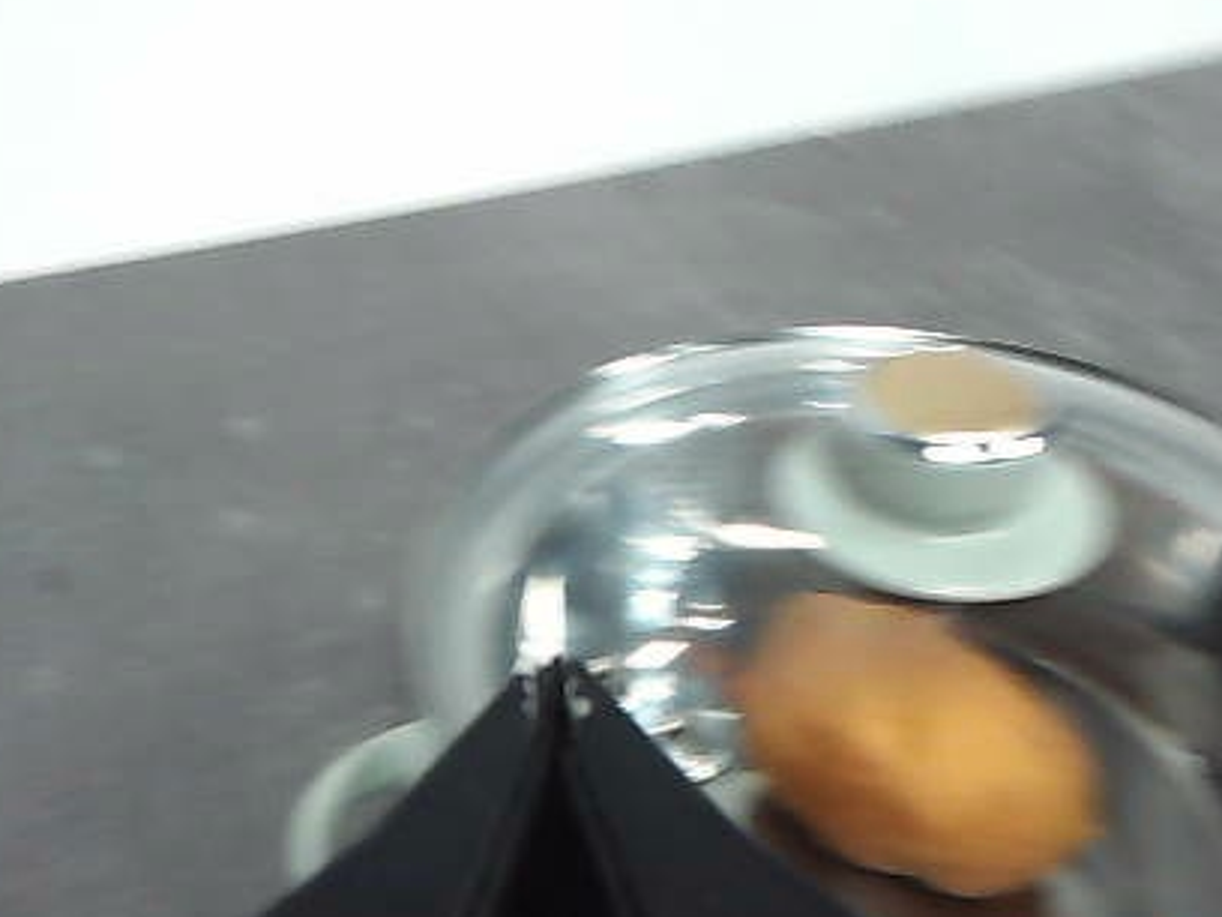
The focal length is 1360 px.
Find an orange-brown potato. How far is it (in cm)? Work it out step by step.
Pixel: (915, 738)
Endpoints: (845, 858), (985, 652)
Size in the image = sqrt((985 - 845)^2 + (858 - 652)^2) = 249 px
True size: about 6.5 cm
Depth = focal length * true size / size in the image = 1360 * 6.5 / 249 = 35.5 cm
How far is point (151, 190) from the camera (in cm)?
75.2
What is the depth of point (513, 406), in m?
0.628
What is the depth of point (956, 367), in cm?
29.5
